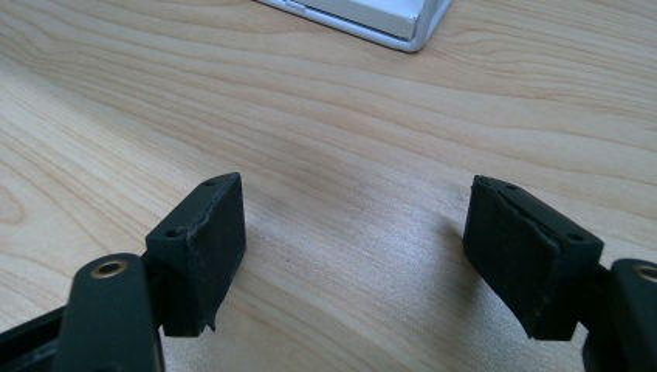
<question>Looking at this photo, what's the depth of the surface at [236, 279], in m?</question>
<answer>About 0.101 m</answer>
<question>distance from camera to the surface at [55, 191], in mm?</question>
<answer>About 114 mm</answer>
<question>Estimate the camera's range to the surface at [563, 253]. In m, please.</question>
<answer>About 0.060 m</answer>
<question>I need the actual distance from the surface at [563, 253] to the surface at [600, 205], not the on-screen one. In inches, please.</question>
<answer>About 2.8 in</answer>
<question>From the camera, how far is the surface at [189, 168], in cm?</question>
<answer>About 11.8 cm</answer>
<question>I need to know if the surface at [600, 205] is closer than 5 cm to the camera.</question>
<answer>No</answer>
